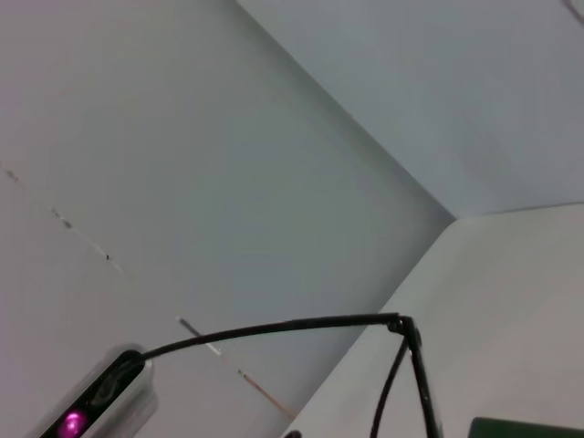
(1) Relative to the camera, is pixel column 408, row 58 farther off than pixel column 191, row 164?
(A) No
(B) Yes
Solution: A
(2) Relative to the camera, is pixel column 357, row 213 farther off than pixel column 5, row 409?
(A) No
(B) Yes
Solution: B
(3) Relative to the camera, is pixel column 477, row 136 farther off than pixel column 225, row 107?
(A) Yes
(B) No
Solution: B
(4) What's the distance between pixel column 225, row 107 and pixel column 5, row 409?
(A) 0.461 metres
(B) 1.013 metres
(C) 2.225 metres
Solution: A
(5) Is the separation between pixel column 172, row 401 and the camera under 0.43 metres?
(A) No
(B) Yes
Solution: A
